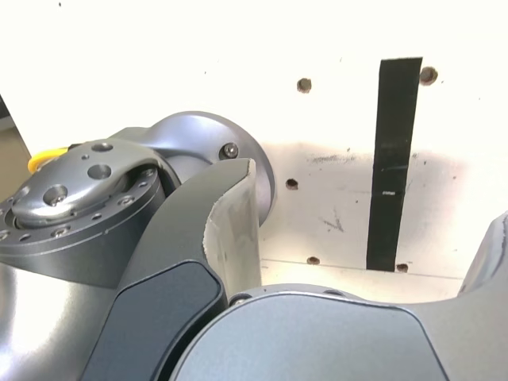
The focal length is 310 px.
> From this photo, how wide is the strip located at (394, 159) in cm? Round it.
Looks like 2 cm.
> At what distance from the camera does the strip located at (394, 159) appear in cm? Round it.
About 19 cm from the camera.
